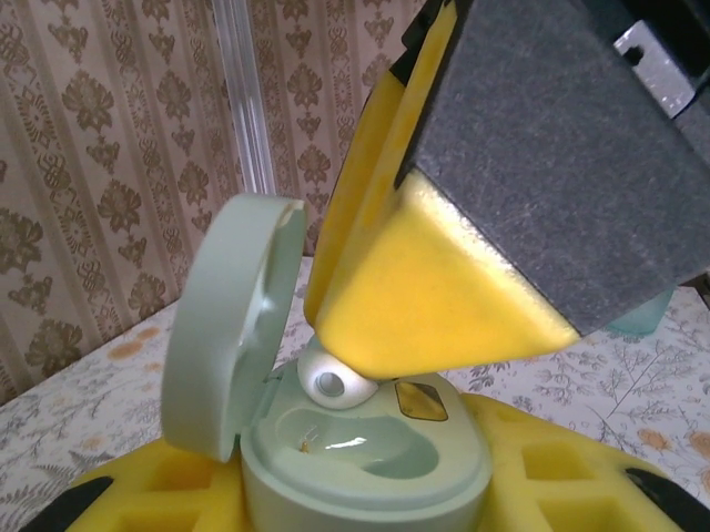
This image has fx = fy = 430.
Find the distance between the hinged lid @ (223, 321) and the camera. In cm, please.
Estimated at 5.0cm.
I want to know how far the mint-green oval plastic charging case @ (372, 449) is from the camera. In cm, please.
It's 7.0cm away.
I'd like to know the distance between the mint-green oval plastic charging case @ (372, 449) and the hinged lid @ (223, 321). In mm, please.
My estimate is 36mm.
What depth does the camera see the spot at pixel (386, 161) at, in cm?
Close to 7.2cm.
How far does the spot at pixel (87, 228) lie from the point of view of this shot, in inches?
About 21.5in from the camera.
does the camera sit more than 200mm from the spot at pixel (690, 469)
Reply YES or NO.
YES
